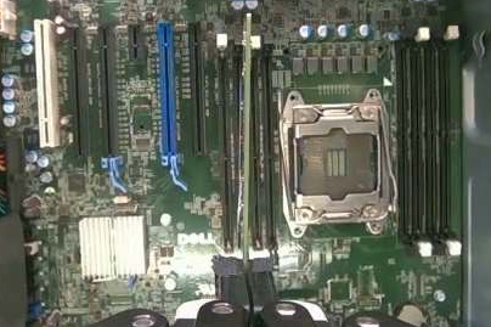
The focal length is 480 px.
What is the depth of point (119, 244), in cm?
33.1
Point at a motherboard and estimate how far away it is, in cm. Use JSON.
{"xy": [209, 108], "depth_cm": 33.6}
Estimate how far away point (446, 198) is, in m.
0.339
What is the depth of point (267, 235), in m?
0.339
